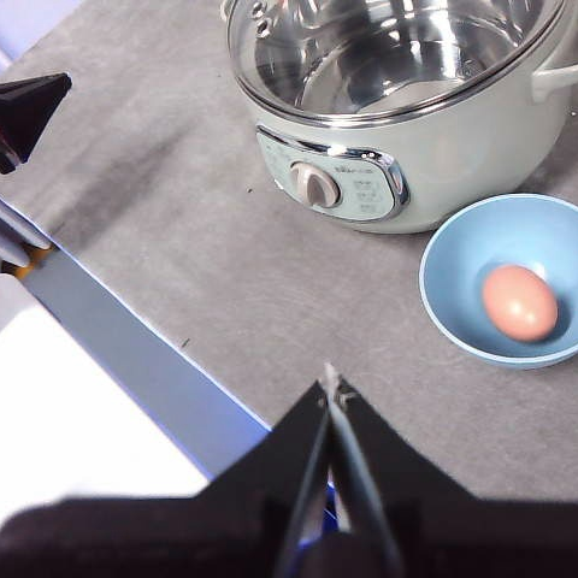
### More than 10cm wide: is that true of the egg? Write 1 for yes and 0 for no.
0

